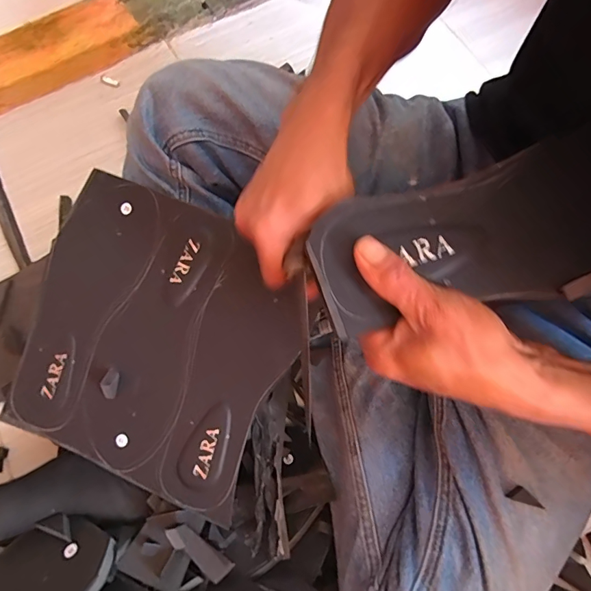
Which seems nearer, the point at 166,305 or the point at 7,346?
the point at 166,305

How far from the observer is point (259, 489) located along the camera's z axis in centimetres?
39.1

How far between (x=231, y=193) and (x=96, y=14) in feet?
1.40

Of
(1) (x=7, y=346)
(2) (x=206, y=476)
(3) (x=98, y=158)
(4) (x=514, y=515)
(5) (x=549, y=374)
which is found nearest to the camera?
(5) (x=549, y=374)

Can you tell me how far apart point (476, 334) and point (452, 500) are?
17.1 centimetres

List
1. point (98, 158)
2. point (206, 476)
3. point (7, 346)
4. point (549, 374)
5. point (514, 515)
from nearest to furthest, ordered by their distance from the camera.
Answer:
point (549, 374)
point (514, 515)
point (206, 476)
point (7, 346)
point (98, 158)

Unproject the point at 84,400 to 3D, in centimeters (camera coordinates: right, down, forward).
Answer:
(-20.3, 10.1, 39.9)

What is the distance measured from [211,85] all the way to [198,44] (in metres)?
0.35

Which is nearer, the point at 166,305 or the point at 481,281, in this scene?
the point at 481,281

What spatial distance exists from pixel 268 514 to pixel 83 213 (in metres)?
0.34

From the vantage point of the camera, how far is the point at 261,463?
403mm

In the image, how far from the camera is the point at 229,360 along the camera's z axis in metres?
0.39

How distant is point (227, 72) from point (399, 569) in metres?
0.45

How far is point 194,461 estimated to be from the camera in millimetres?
379

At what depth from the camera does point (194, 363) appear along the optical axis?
391 millimetres

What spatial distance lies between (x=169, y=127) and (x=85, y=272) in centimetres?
16.1

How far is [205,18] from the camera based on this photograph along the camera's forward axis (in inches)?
26.00

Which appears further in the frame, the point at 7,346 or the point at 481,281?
the point at 7,346

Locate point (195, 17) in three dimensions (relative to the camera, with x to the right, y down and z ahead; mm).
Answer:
(-157, -435, 654)

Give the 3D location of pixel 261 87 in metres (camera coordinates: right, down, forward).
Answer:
(-0.033, -0.201, 0.404)

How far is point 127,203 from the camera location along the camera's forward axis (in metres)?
0.41

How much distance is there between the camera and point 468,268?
0.25 m

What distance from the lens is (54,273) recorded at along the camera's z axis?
0.41 meters
